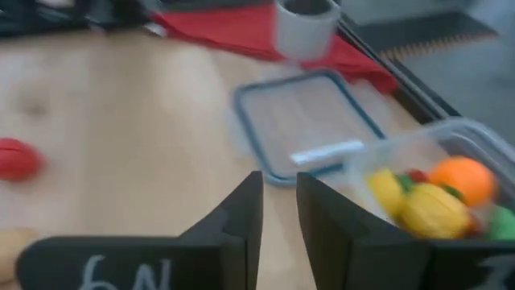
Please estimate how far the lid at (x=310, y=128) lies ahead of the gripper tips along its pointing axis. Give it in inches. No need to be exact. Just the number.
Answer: 9
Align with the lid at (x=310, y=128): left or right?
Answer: right
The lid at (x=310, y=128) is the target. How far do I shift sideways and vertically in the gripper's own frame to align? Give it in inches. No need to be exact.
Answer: right by 2 and down by 2
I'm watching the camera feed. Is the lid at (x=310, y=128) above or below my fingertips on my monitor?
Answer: above
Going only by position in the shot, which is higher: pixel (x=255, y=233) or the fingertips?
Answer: the fingertips
